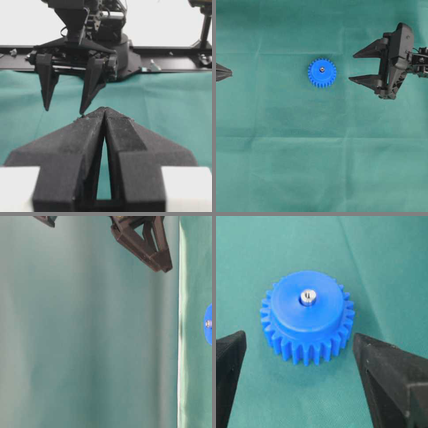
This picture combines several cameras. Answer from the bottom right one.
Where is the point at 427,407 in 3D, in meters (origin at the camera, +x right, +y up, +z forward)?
(0.028, -0.022, 0.089)

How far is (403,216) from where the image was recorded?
1.257 feet

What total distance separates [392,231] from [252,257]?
6.03 inches

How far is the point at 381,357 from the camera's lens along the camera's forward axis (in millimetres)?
123

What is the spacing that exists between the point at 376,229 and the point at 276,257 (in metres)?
0.114

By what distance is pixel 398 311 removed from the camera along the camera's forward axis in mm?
318

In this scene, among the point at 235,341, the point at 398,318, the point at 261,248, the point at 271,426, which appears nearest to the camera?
the point at 235,341

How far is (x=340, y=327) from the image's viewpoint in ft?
0.891

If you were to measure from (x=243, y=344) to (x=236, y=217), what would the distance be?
260 millimetres

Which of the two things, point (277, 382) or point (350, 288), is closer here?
point (277, 382)

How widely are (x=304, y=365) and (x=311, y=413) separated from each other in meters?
0.042

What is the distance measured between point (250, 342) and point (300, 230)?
0.144 m

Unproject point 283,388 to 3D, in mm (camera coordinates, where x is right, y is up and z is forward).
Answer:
(-31, -55, 274)

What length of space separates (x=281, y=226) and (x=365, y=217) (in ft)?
0.312

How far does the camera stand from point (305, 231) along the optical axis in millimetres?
366

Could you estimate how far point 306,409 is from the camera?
0.873 ft

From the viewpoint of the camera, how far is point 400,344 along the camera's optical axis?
300 mm

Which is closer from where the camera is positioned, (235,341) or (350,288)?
(235,341)

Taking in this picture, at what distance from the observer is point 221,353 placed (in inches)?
4.71

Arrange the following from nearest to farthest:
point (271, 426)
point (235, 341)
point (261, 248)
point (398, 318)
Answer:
1. point (235, 341)
2. point (271, 426)
3. point (398, 318)
4. point (261, 248)

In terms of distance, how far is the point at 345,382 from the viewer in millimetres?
279

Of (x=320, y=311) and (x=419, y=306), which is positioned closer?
(x=320, y=311)

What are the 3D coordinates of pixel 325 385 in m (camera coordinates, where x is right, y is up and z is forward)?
(0.003, -0.053, 0.277)
